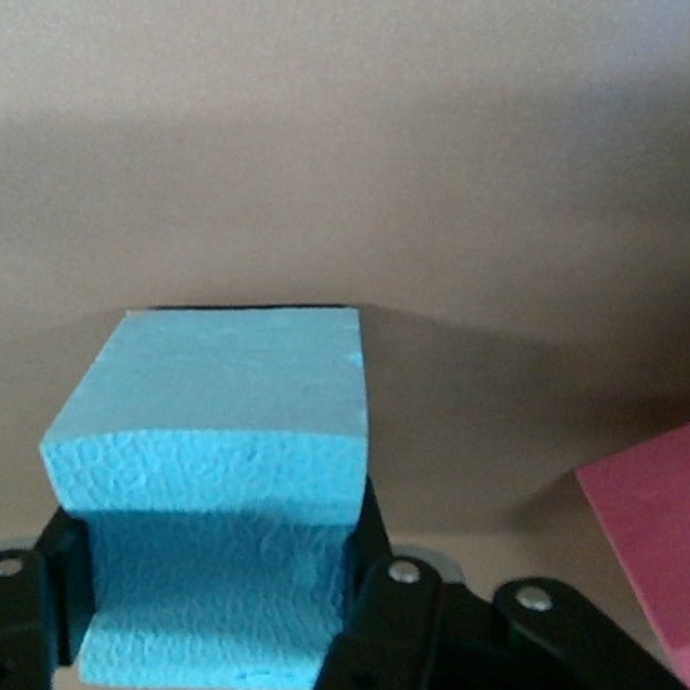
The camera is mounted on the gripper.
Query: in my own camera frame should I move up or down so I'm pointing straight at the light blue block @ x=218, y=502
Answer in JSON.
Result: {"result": "up"}
